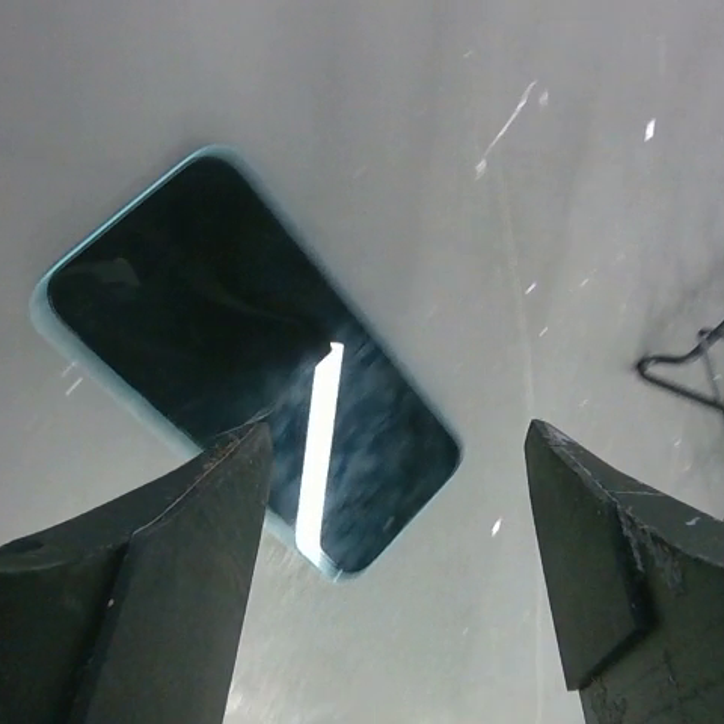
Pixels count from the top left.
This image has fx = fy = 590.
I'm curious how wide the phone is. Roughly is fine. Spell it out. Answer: seven centimetres
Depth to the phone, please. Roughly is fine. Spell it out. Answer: eighteen centimetres
